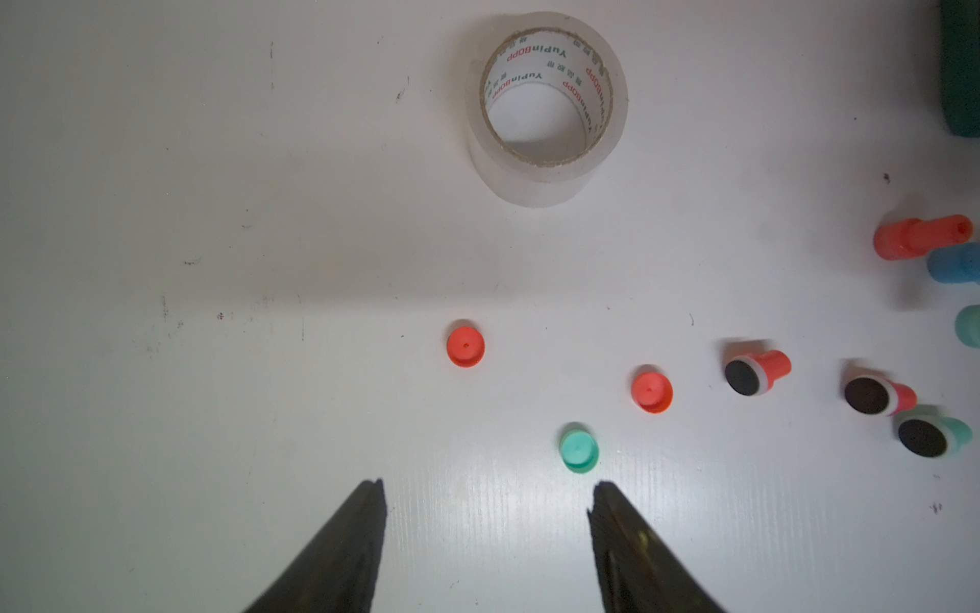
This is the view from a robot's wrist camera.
Determine whether the gripper is lined up with the red cap located at 464,348 to a tolerance of 2 cm.
No.

How far in the gripper's pointing direction does the green cap located at 580,450 lie beyond the fingertips in cm? Tell me briefly.
Around 10.7 cm forward.

To center the gripper on the green cap located at 580,450, go left or right? Answer in a sentence.
That's right.

fingers to the tape roll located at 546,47 how far
Give it in cm. Tell me briefly.
About 24.1 cm.

Give me the range from the camera to the red cap located at 464,348. Give it in cm. Tell me briefly.
23.8 cm or so.

